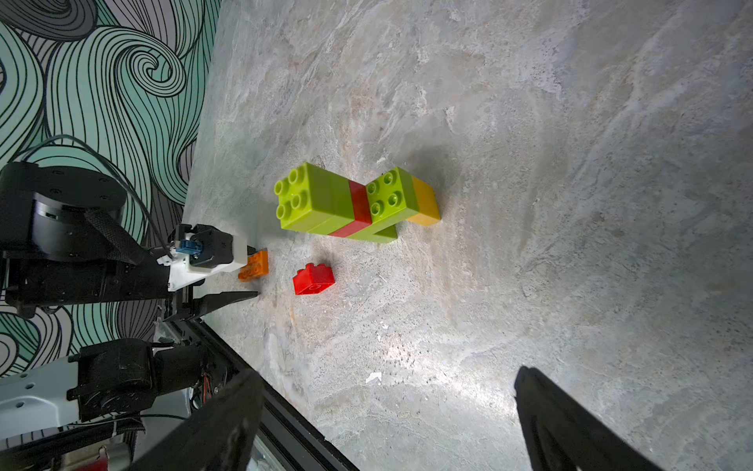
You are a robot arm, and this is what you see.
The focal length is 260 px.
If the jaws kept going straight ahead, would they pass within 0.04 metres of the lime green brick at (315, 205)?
no
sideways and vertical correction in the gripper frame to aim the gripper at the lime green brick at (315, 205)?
0.044 metres to the left / 0.029 metres up
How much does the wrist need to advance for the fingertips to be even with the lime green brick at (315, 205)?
about 0.092 metres
